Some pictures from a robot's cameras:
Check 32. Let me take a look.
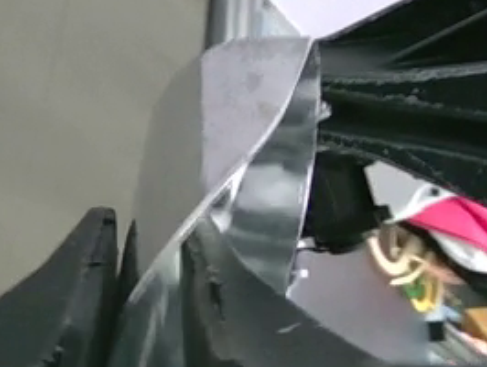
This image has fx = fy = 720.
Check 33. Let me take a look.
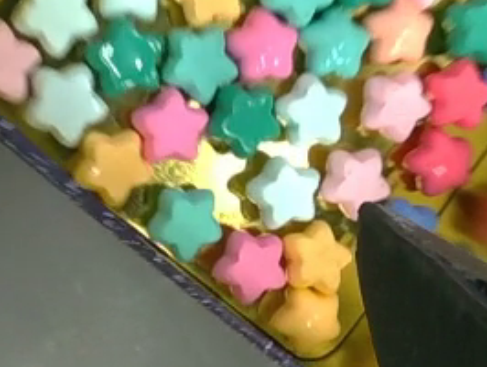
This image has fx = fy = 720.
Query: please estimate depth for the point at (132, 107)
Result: 21.8cm
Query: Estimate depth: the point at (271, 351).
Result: 21.2cm
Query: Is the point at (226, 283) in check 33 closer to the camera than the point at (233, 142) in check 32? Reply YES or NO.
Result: NO
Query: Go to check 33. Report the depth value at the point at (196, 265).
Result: 23.3cm
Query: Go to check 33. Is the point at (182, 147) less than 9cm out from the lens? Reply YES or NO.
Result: NO
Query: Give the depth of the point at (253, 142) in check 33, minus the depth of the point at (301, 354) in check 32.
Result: 14.9cm
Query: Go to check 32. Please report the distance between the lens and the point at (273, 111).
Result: 14.0cm
